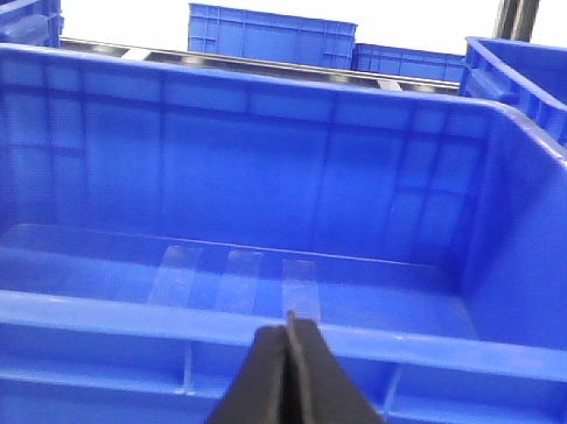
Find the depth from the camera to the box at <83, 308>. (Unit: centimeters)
18.7 centimetres.
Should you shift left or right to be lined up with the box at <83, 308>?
Left.
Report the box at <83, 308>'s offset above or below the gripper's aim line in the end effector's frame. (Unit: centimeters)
2.5 centimetres down.
